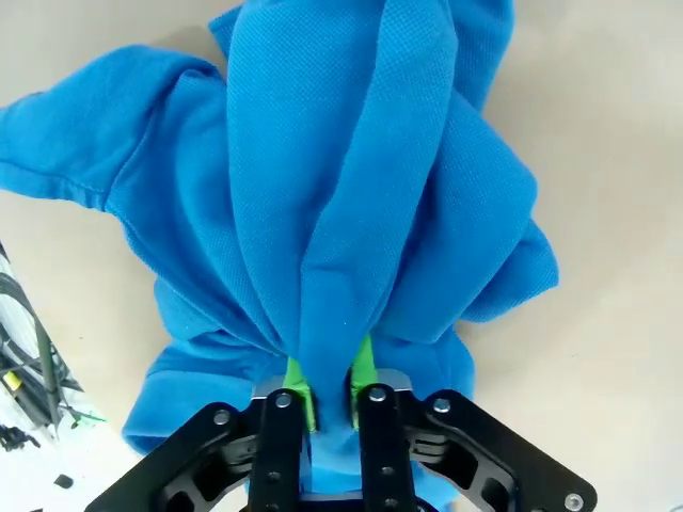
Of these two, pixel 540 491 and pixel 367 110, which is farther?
pixel 367 110

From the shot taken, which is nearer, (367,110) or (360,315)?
(367,110)

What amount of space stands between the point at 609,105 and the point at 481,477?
0.129 meters

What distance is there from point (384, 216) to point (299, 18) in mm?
59

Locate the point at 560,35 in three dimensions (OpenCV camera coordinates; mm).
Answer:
(74, -78, 99)

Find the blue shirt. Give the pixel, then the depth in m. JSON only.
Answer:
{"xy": [363, 181], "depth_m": 0.101}

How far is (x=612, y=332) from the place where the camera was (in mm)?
155

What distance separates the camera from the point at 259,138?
103 millimetres

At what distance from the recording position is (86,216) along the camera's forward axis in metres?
0.177

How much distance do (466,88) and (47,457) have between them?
1.154m

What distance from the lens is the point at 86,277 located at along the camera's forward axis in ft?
0.661

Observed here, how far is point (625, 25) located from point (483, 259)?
10.3 cm

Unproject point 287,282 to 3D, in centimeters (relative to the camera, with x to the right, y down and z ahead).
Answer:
(-1.6, 0.4, 11.5)

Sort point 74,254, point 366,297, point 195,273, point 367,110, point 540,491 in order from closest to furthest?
1. point 540,491
2. point 367,110
3. point 366,297
4. point 195,273
5. point 74,254

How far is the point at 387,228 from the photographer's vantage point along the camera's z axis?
106 mm

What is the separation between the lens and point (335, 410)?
0.391ft

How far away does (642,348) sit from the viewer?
15.6cm

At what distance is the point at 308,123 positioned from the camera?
0.329 feet
